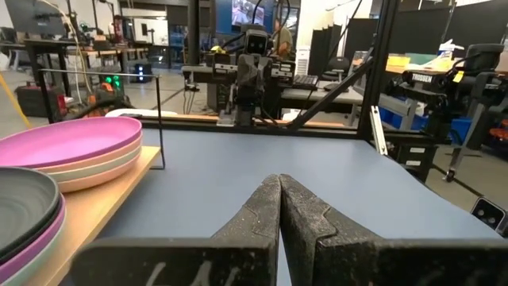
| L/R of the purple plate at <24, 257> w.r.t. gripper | left |
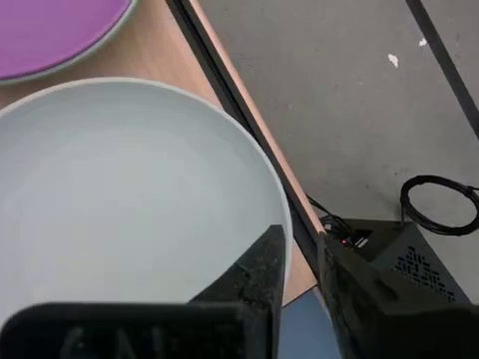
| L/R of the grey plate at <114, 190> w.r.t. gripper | left |
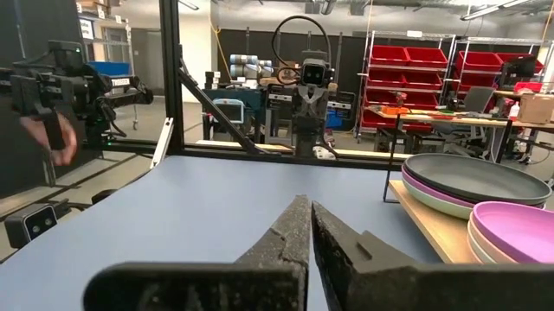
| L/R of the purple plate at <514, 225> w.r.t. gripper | right |
